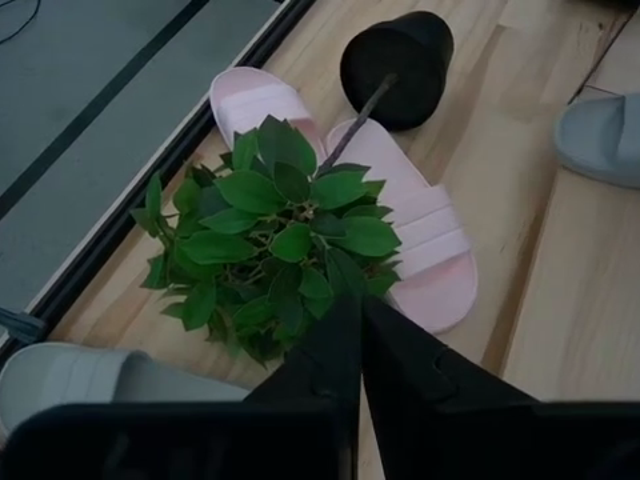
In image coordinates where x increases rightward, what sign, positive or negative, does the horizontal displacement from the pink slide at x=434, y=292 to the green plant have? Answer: Negative.
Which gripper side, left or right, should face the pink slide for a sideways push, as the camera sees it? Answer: Right.
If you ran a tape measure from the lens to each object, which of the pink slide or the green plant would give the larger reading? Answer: The pink slide.
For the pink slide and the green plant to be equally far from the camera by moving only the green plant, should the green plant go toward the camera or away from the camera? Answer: Away from the camera.
